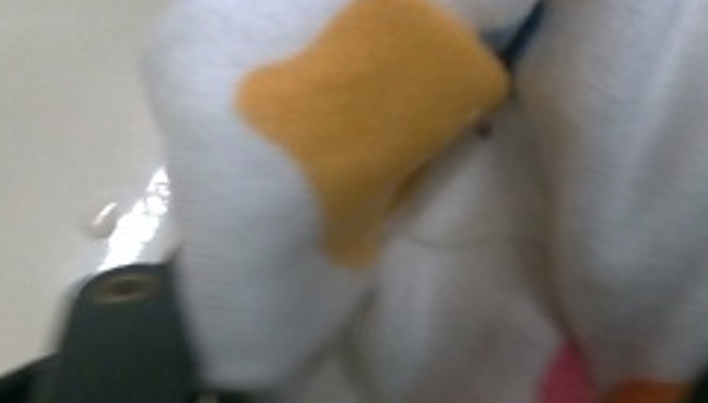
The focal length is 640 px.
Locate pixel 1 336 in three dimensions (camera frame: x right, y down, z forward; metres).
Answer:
(-0.061, 0.024, 0.115)

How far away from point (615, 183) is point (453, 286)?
0.03 m

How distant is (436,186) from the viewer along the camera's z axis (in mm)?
87

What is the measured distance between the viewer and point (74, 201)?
114mm

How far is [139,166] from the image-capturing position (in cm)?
11.3

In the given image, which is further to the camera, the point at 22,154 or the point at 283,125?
the point at 22,154

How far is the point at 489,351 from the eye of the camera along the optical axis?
0.08 meters

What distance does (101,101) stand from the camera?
11.3 centimetres

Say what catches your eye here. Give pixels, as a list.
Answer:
- soft white spotted cloth [521,186]

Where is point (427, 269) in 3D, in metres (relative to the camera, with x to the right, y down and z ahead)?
(0.010, 0.009, 0.087)

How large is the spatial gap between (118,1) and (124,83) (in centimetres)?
1.3

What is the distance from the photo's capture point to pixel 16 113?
11.3 cm

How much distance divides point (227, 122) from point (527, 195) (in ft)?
0.13

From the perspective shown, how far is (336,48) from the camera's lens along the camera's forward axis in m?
0.08

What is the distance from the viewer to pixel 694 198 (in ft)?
0.24

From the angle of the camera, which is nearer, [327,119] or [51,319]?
[327,119]
